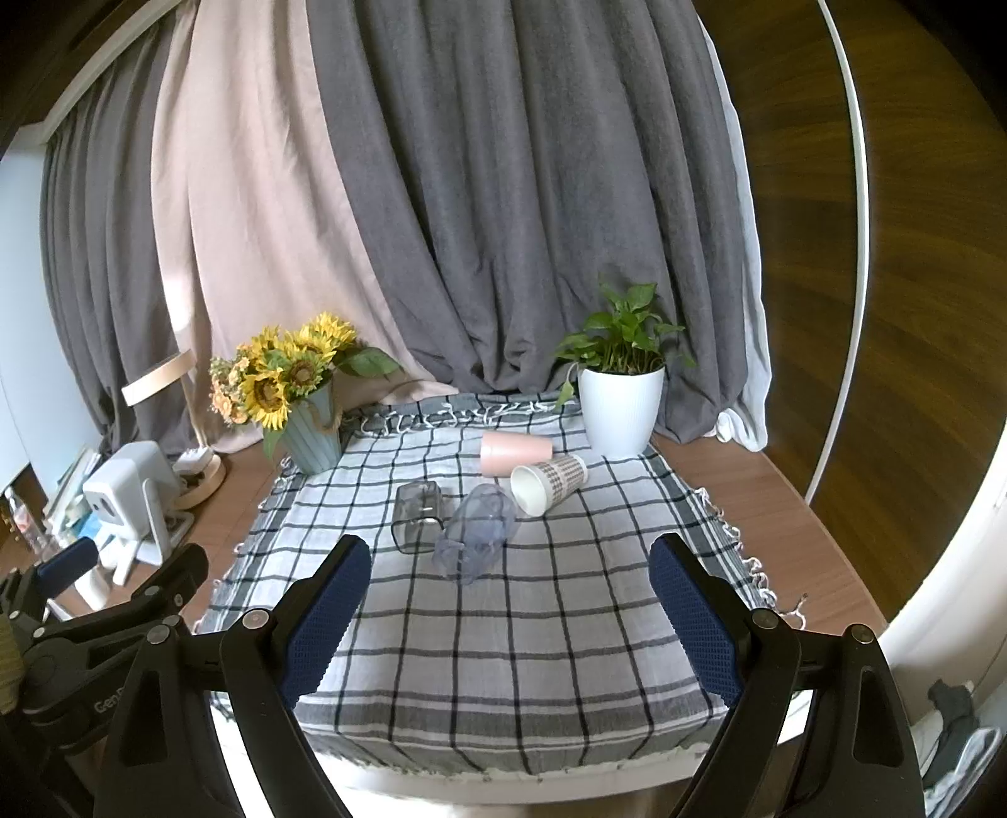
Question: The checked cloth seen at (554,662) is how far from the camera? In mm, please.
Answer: 327 mm.

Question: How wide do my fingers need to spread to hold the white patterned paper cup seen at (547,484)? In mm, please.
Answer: 57 mm.

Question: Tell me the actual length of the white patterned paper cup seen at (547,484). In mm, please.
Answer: 107 mm.

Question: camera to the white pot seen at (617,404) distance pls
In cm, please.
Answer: 55.5 cm.

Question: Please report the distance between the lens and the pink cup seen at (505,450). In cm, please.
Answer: 56.6 cm.

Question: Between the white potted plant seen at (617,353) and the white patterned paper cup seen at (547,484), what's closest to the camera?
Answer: The white patterned paper cup.

